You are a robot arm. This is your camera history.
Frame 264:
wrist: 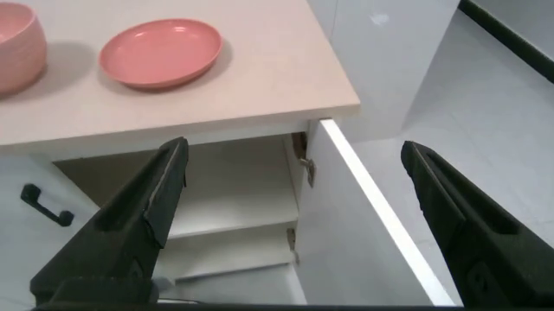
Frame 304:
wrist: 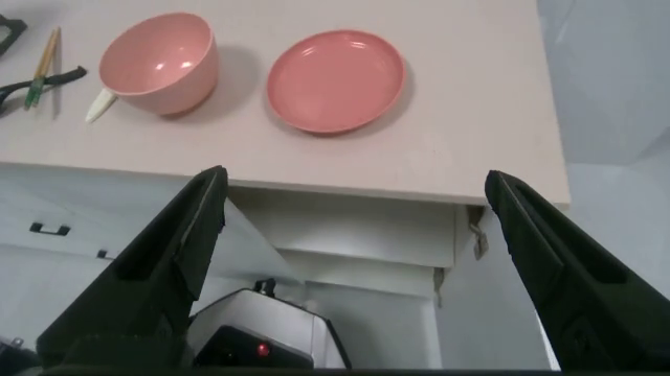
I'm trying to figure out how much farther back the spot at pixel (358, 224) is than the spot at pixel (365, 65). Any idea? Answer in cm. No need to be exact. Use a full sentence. Relative to the camera, the spot at pixel (358, 224) is deeper than the spot at pixel (365, 65) by 29 centimetres.
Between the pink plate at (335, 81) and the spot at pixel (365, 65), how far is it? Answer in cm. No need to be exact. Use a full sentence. Measured point to point, the spot at pixel (365, 65) and the pink plate at (335, 81) are 4 centimetres apart.
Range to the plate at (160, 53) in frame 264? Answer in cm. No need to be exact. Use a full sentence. Relative to the camera, the plate at (160, 53) in frame 264 sits at a depth of 41 centimetres.
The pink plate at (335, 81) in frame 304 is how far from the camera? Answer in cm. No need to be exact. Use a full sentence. The pink plate at (335, 81) in frame 304 is at a depth of 43 centimetres.
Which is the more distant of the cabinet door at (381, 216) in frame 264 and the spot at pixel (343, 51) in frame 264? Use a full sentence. Of the two, the cabinet door at (381, 216) in frame 264 and the spot at pixel (343, 51) in frame 264, the farther is the spot at pixel (343, 51) in frame 264.
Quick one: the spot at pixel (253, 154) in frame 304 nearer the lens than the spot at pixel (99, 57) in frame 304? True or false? true
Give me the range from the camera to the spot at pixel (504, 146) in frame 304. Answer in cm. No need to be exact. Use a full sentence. In camera coordinates, the spot at pixel (504, 146) in frame 304 has a depth of 36 centimetres.
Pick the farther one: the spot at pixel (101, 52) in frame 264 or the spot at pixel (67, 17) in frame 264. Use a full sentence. When the spot at pixel (101, 52) in frame 264 and the spot at pixel (67, 17) in frame 264 are compared by camera distance, the farther is the spot at pixel (67, 17) in frame 264.
